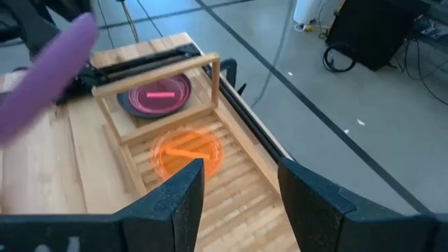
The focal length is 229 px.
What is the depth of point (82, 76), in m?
0.615
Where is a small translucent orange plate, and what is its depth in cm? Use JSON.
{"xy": [186, 151], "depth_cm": 52.3}
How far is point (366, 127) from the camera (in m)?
1.810
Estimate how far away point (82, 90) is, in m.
0.608
